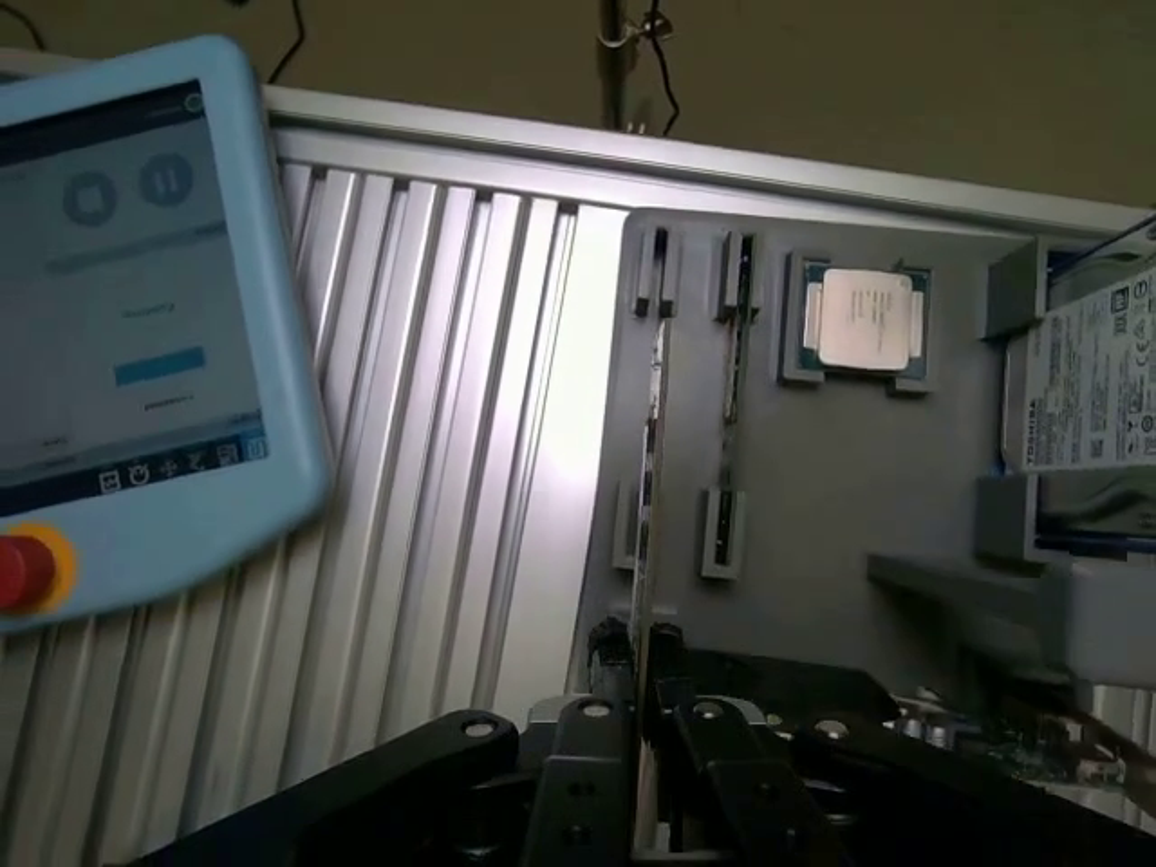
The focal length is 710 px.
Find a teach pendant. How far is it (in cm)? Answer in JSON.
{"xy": [127, 327], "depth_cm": 29.3}
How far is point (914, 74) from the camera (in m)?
1.204
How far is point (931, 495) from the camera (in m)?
0.300
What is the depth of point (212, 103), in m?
0.290
